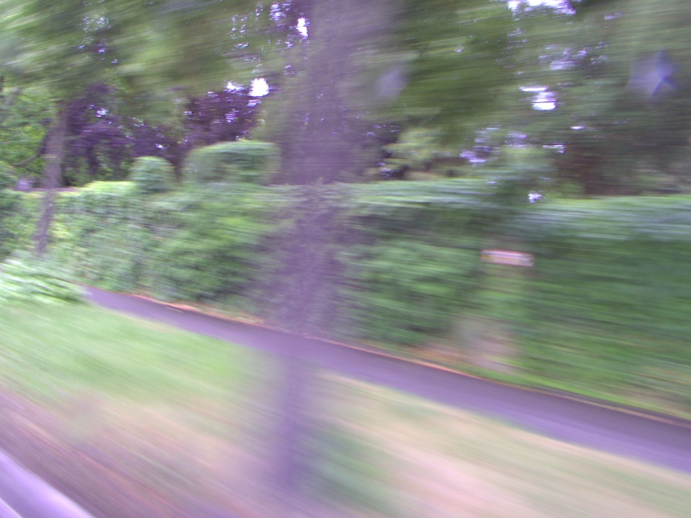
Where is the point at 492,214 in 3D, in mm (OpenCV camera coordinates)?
(2222, -650, 6582)

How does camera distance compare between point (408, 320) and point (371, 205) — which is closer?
point (408, 320)

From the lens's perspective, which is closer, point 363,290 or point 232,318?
point 363,290

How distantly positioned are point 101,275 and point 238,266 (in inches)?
193

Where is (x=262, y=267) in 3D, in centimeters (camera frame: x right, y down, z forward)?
(-159, 15, 805)

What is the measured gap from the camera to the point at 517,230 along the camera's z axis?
20.5 ft

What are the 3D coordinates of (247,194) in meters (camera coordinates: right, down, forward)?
(-2.14, -1.34, 9.18)

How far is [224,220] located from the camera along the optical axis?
28.8ft

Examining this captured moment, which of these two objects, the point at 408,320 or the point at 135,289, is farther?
the point at 135,289

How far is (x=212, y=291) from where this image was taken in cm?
898

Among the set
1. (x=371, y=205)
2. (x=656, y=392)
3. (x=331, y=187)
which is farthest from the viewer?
(x=371, y=205)

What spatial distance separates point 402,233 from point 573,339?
296cm

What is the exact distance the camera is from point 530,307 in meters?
6.24

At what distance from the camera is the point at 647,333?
5573 millimetres

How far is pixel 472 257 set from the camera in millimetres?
6651

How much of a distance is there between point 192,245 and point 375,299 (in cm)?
432

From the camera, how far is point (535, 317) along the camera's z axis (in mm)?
6153

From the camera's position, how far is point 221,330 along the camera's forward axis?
7.40m

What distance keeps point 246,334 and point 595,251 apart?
544 cm

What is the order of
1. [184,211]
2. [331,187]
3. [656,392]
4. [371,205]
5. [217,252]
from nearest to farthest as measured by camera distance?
[331,187], [656,392], [371,205], [217,252], [184,211]

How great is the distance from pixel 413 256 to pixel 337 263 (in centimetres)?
511

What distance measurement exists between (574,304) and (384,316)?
8.86ft

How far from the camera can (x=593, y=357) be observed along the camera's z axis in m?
5.83
